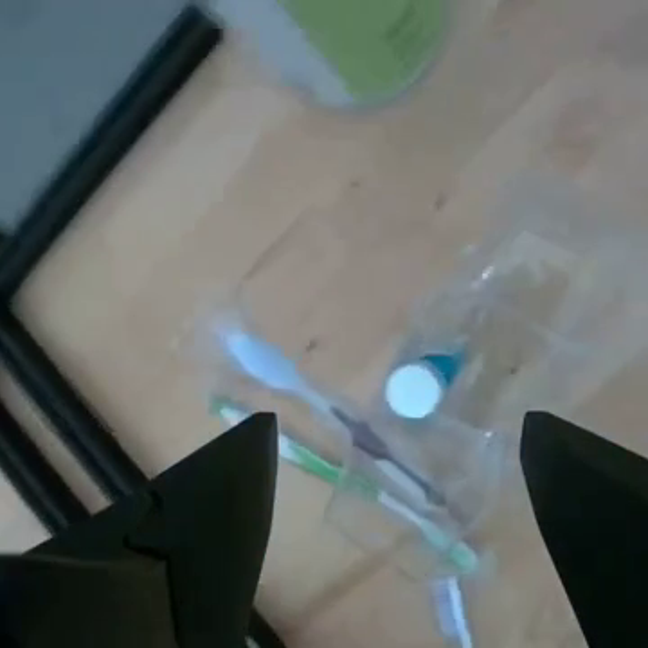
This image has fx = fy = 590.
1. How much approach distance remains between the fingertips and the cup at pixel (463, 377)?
~20.7 cm
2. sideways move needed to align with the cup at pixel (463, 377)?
right: 5.8 cm
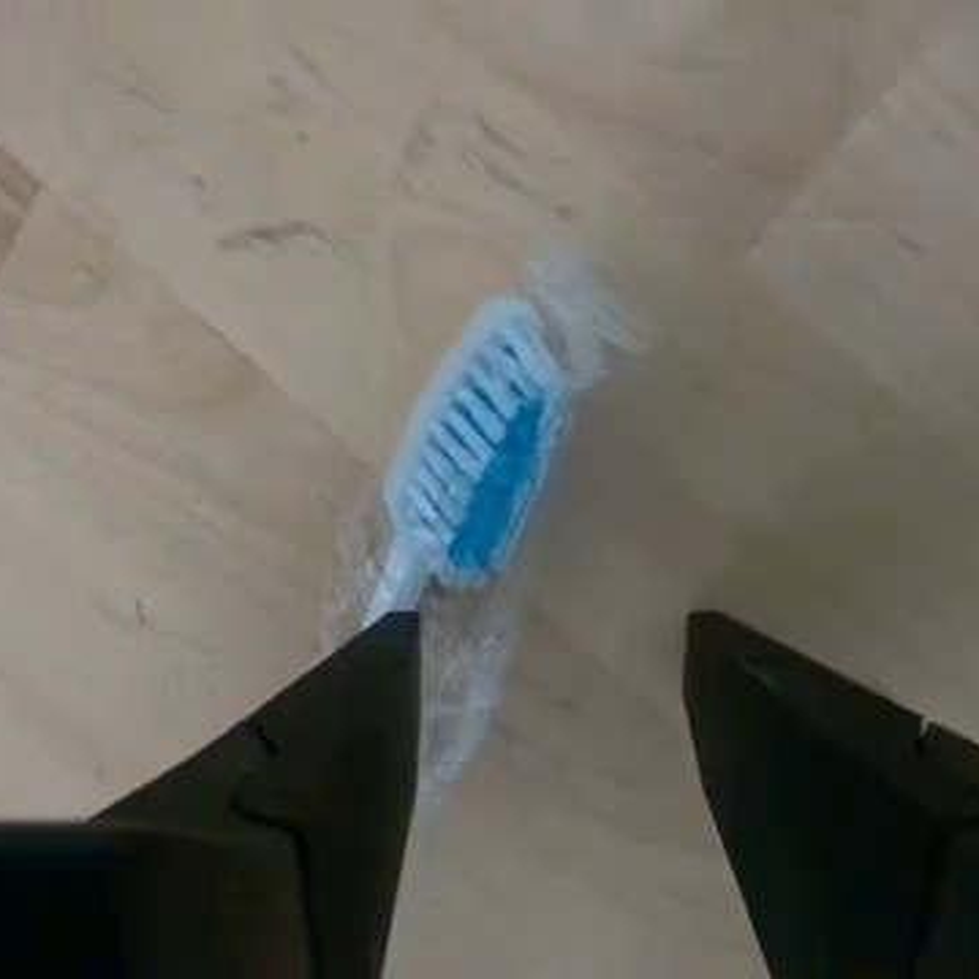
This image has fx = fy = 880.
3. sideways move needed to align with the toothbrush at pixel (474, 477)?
left: 1.0 cm
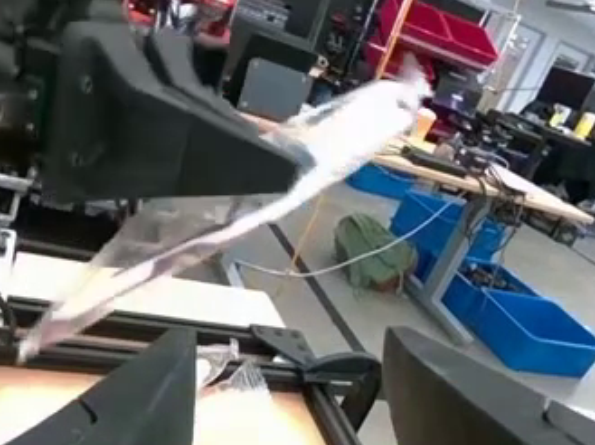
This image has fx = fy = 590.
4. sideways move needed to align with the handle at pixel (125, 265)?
left: 5.1 cm
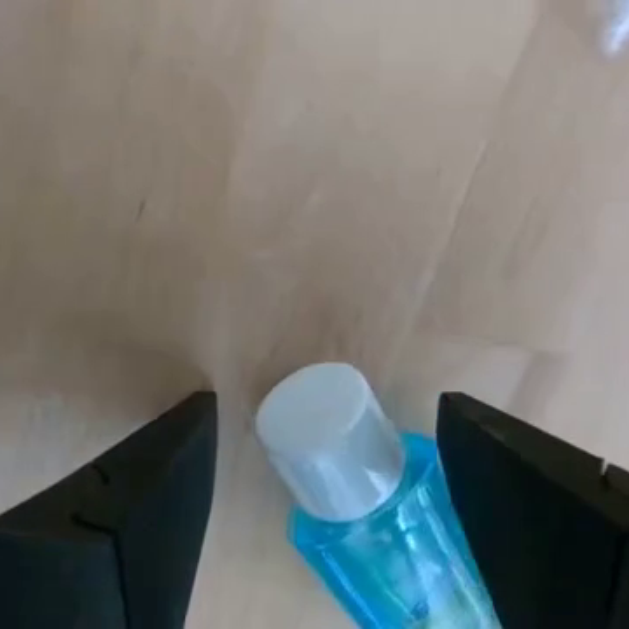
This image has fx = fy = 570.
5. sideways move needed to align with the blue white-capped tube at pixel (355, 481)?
right: 0.5 cm
